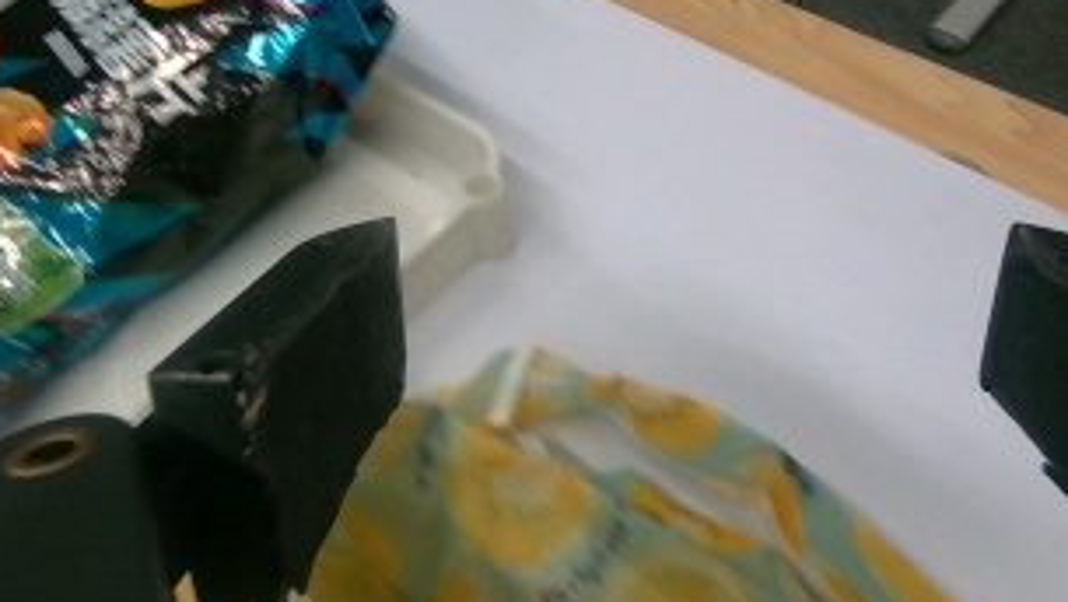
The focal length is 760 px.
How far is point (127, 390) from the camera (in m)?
0.28
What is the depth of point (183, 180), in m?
0.28
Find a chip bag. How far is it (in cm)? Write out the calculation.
Position in the image: (127, 113)
Edge pixels: (7, 7), (204, 253)
Size in the image = √((204 − 7)² + (253 − 7)²) = 315 px
Real size ≈ 12.4 cm
Distance from the camera = focal length × real size / size in the image = 760 × 12.4 / 315 = 29.9 cm
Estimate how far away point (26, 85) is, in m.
0.28
